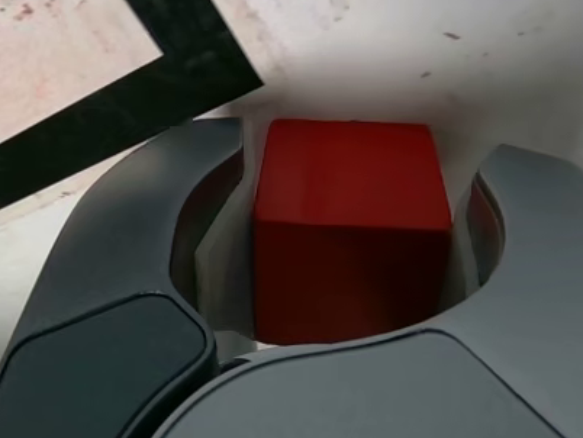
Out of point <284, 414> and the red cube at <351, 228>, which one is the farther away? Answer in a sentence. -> Comparing how far point <284, 414> and the red cube at <351, 228> are from the camera, the farther is the red cube at <351, 228>.
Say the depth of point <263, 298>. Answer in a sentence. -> Seen from the camera, point <263, 298> lies at a depth of 4.8 inches.
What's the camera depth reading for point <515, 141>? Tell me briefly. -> Point <515, 141> appears at a camera distance of 5.7 inches.
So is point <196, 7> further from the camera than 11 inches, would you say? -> No
